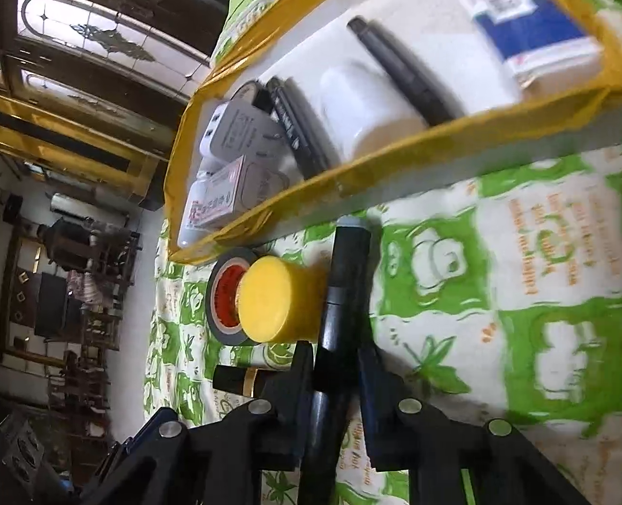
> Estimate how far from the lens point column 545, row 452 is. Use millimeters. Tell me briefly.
50 mm, roughly.
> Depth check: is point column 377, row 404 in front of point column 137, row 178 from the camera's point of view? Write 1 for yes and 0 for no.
1
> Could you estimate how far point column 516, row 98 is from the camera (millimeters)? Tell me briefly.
About 85 mm.
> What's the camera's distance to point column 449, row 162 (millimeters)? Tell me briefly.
88 mm.
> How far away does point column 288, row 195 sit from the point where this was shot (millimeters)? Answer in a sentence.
The depth is 113 mm.
